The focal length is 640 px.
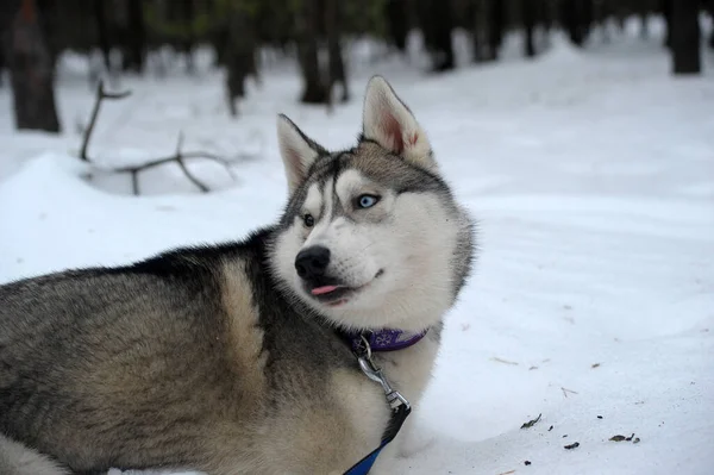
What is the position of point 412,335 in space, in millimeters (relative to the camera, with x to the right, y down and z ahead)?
(243, 429, 2818)

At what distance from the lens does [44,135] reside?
837 centimetres

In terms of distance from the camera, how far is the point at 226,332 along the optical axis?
2646 mm

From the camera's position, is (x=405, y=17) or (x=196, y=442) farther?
(x=405, y=17)

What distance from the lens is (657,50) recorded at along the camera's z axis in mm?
26812

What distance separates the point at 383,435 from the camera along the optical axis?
8.87 feet

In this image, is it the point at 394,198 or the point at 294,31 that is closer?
the point at 394,198

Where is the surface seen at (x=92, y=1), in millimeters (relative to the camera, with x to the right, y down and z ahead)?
(-12737, -11335, 30859)

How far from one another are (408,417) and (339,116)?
12.0m

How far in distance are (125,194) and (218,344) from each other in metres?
3.96

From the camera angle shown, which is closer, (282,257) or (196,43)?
(282,257)

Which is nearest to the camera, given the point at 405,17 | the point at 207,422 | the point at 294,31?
the point at 207,422

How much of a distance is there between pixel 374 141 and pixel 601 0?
4747 cm

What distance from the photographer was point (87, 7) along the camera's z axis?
35.1 metres

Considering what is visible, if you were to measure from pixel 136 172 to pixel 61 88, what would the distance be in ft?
63.1

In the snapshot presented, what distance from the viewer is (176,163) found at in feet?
22.8

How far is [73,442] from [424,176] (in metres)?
1.83

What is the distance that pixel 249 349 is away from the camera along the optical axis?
2.64m

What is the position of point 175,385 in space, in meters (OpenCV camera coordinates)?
(-0.71, 0.58, 2.51)

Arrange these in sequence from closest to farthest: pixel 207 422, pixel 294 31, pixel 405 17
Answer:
pixel 207 422, pixel 294 31, pixel 405 17

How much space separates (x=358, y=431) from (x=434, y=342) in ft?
1.88

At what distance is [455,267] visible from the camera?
286 centimetres

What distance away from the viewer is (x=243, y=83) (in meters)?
17.2
